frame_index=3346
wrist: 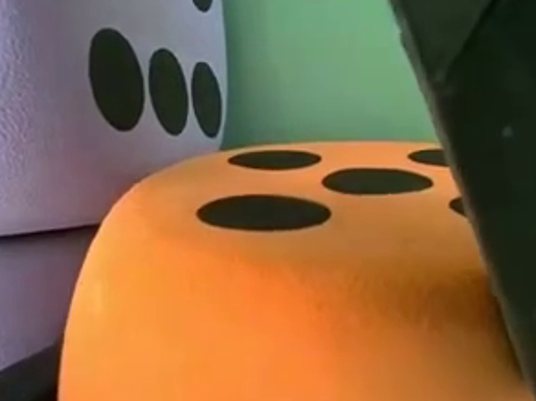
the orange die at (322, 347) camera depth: 6.2 centimetres
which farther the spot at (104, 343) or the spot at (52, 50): the spot at (52, 50)
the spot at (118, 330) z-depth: 6.9 centimetres
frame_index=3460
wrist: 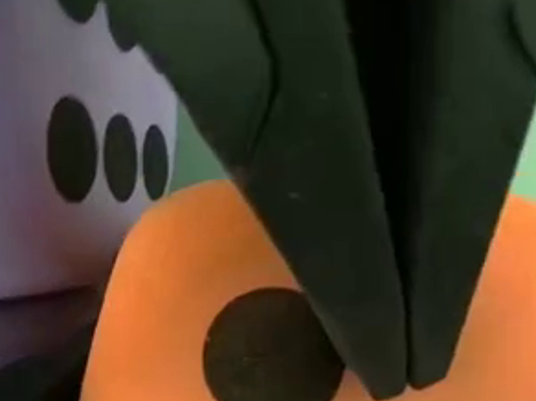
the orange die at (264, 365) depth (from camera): 7.6 centimetres
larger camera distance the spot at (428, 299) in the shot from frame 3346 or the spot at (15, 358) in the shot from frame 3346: the spot at (15, 358) in the shot from frame 3346
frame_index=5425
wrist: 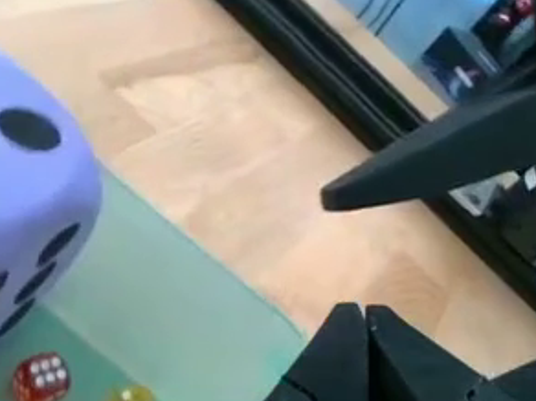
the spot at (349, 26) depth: 53.3 centimetres
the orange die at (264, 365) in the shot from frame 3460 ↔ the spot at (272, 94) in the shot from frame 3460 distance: 4.0 centimetres
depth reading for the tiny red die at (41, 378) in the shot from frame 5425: 19.1 centimetres
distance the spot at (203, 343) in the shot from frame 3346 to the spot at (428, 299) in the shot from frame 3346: 2.5 centimetres
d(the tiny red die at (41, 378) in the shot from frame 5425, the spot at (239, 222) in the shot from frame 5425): 13.9 centimetres
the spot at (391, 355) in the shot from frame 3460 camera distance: 6.7 centimetres
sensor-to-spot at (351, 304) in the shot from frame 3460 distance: 6.2 centimetres
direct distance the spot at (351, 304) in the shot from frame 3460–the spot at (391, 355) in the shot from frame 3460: 1.0 centimetres
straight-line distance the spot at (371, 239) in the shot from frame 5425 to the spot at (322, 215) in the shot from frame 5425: 3.7 centimetres
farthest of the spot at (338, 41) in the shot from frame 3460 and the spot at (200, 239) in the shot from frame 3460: the spot at (200, 239) in the shot from frame 3460
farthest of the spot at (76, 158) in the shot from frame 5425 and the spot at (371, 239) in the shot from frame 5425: the spot at (371, 239) in the shot from frame 5425
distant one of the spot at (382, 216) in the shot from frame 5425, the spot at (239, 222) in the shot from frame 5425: the spot at (382, 216) in the shot from frame 5425
